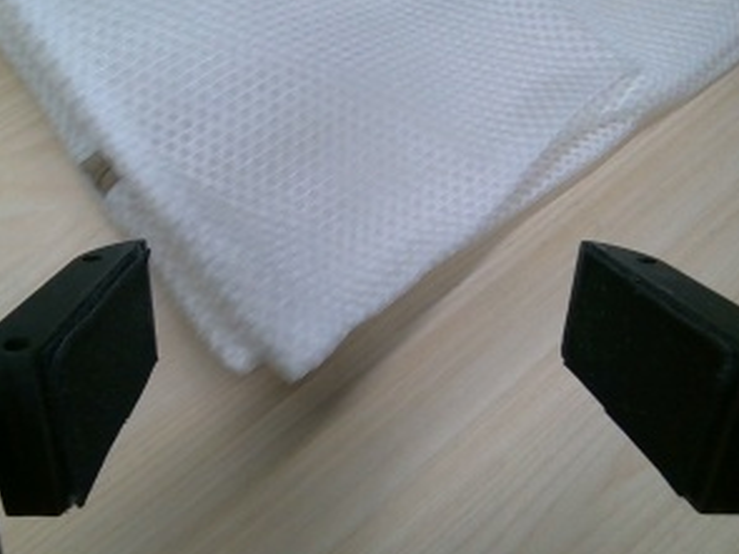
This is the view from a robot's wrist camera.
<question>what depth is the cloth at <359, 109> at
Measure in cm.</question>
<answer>17.9</answer>
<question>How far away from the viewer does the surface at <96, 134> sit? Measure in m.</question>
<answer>0.164</answer>
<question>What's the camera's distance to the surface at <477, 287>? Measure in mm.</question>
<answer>178</answer>
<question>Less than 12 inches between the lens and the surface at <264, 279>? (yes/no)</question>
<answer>yes</answer>
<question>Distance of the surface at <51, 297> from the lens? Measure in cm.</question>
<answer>7.5</answer>
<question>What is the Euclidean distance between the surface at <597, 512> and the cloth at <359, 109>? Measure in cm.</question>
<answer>14.4</answer>
